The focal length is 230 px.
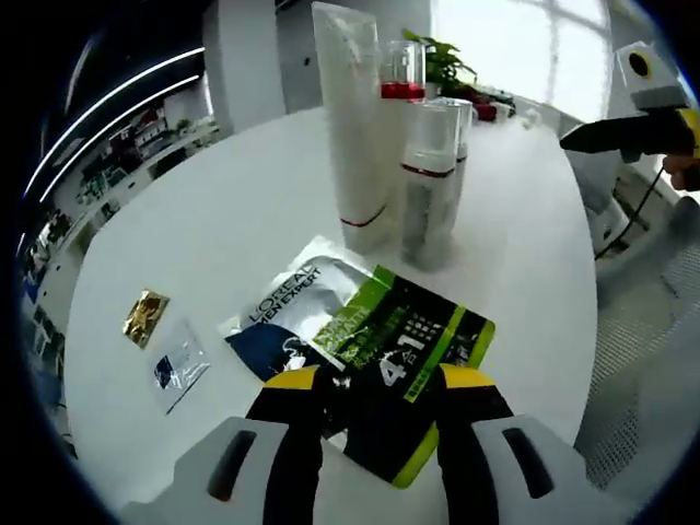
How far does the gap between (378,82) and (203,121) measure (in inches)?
193.73

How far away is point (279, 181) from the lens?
0.309 m

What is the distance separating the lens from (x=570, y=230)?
214 mm

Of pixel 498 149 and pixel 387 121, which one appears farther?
pixel 498 149

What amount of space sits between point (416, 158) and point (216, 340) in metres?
0.183

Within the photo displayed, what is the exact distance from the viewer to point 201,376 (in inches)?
4.60

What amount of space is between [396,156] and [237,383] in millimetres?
185

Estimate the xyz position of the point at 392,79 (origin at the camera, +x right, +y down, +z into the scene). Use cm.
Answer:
(1.4, -13.2, 12.0)

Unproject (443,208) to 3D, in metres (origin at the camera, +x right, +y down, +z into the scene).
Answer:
(0.046, -0.039, 0.142)

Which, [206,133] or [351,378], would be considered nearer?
[351,378]

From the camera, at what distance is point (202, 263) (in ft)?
0.640

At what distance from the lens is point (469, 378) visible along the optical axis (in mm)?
88

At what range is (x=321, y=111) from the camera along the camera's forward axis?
82.0 centimetres

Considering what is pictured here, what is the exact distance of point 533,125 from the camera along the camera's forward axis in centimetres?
87.3

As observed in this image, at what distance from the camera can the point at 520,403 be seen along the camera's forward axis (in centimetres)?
10.2

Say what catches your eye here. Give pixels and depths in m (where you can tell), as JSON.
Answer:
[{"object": "white-and-blue sachet", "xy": [287, 311], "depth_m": 0.152}, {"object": "tall white tube", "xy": [354, 120], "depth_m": 0.114}, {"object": "white table", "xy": [219, 219], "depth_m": 0.251}, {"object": "small clear sachet", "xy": [179, 366]}, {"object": "small gold sachet", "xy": [144, 315]}, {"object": "potted plant", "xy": [439, 55]}]

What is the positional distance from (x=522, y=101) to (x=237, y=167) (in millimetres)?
2135

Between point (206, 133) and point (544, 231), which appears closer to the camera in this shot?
point (544, 231)
